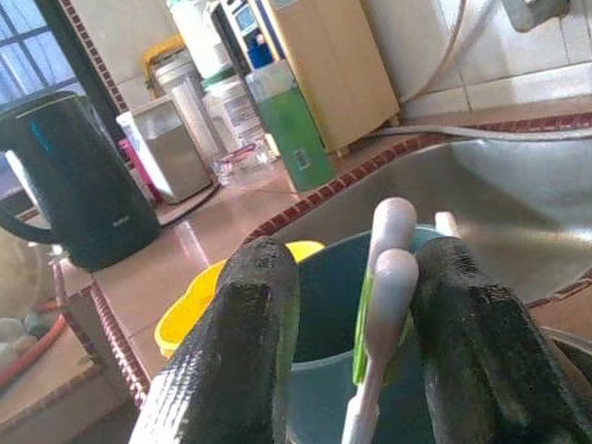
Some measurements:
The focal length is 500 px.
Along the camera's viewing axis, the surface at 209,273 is 35.8 centimeters out.
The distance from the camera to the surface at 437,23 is 67.9 centimeters.
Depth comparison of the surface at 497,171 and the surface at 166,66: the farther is the surface at 166,66.
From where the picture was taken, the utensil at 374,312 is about 8.9 centimeters away.
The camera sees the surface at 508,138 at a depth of 55.4 centimeters.
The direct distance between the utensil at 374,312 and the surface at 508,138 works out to 52.8 centimeters.
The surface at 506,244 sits 62.0 centimeters from the camera.
